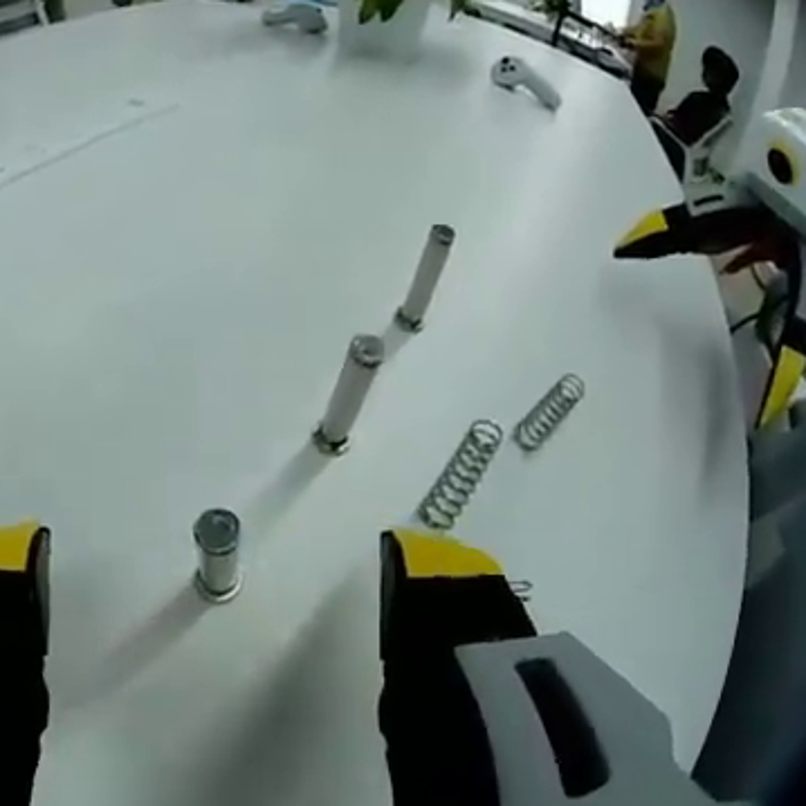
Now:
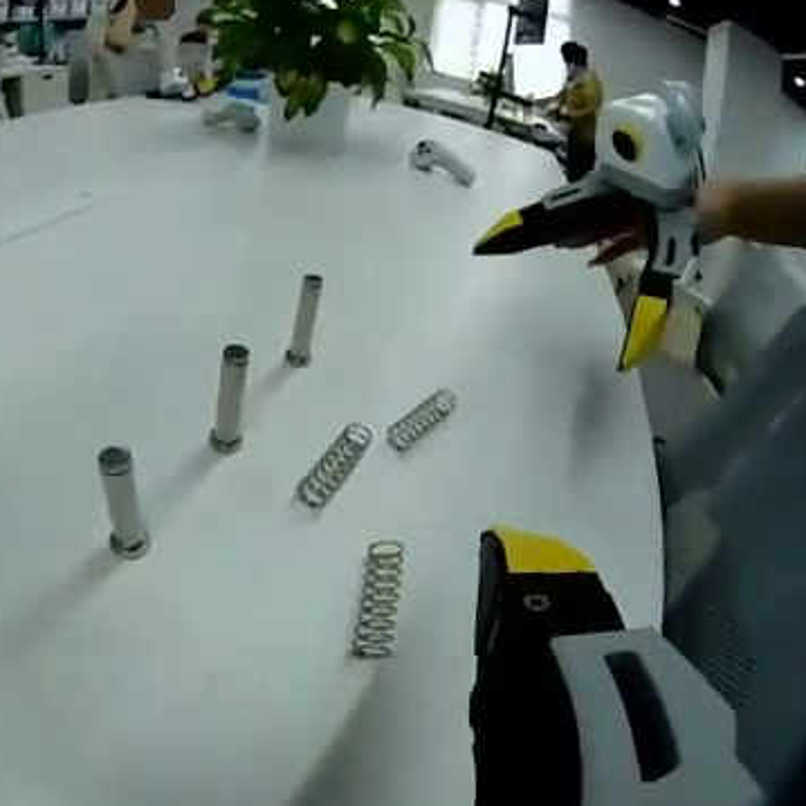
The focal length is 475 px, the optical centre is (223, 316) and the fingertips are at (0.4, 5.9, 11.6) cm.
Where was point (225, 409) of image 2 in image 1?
[340, 406]
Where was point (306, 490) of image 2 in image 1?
[430, 508]
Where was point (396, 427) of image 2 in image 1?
[524, 423]
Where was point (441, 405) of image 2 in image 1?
[568, 392]
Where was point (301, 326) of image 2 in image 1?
[421, 285]
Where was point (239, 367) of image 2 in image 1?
[369, 367]
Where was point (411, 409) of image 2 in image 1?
[539, 400]
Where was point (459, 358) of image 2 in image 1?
[580, 327]
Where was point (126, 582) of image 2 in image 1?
[218, 629]
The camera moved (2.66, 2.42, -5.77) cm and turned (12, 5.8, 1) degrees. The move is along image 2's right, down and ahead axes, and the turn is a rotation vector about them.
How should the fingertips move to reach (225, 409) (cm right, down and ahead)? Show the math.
In image 1: (340, 406)
Lens distortion: small
With the camera's turn undone = (340, 406) rotated by (-12, -5.8, -1) degrees = (298, 510)
Parallax in y = 510 − 409 = 101 px
Pixels from centre = 510 − 316 = 194 px
Depth = (focal length × move down − pixels from centre × move ahead) / parallax = (475 × 2.42 − 194 × (-5.77)) / 101 = (1149.5 − (-1119.38)) / 101 = 2268.88 / 101 = 22.5 cm
Right of the camera = (x − centre x) × depth / focal length = (225 − 223) × 22.5 / 475 = 0.1 cm
Down from the camera = (y − centre y) × depth / focal length = (409 − 316) × 22.5 / 475 = 4.4 cm
Offset = (right, down, depth) − fingertips = (0.1, 4.4, 22.5) − (0.4, 5.9, 11.6) = (-0.3, -1.5, 10.9) cm
Would closing now pinch that exact spot? no
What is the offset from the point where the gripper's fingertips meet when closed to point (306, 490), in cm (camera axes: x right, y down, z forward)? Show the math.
In image 1: (430, 508)
Lens distortion: too large to triangulate
Depth ≈ 20.5 cm
Right of the camera ≈ 3.8 cm
Down from the camera ≈ 8.0 cm
Offset = (right, down, depth) − fingertips = (3.8, 8.0, 20.5) − (0.4, 5.9, 11.6) = (3.4, 2.1, 8.9) cm
Would closing now pinch that exact spot? no
